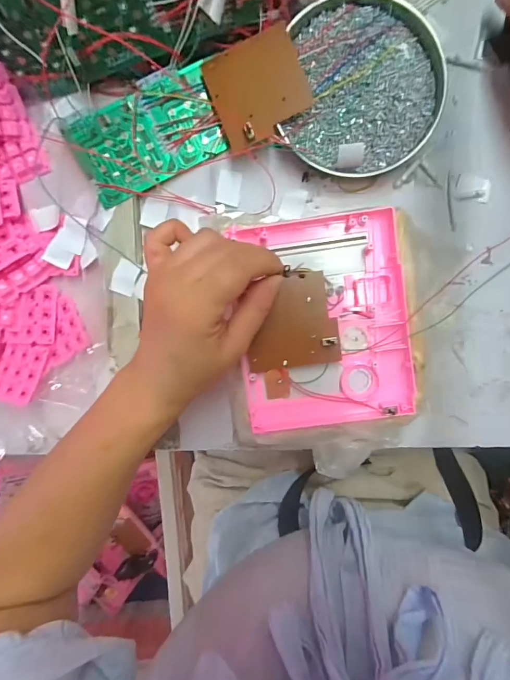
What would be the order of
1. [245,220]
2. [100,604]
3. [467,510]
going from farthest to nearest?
1. [100,604]
2. [467,510]
3. [245,220]

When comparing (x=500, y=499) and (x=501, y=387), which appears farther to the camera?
(x=500, y=499)

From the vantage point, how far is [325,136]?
1.036 feet

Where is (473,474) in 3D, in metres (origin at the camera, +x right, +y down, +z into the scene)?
(0.267, 0.165, 0.448)

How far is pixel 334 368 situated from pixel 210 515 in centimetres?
24.4

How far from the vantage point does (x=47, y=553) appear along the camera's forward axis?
0.901ft

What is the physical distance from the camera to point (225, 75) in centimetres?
30.3

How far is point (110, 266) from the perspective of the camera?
339 mm

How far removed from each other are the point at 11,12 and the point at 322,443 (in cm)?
38.9

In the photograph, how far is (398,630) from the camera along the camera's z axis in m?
0.213

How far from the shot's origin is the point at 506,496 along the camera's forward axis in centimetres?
64.9

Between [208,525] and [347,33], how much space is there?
48.7 centimetres

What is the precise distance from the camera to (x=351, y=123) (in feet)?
1.016

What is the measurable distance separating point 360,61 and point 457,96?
9.0cm

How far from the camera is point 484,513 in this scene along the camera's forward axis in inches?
16.67

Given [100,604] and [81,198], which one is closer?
[81,198]

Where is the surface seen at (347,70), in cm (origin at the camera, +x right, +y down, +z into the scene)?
(7.4, -21.5, 30.1)

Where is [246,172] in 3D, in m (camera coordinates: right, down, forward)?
(-0.007, -0.146, 0.334)

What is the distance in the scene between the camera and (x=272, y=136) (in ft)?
0.996

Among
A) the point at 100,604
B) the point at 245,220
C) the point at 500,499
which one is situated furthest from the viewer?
the point at 100,604

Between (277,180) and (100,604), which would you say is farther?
(100,604)

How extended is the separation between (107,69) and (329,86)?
0.177 meters

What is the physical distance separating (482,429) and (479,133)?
255 mm
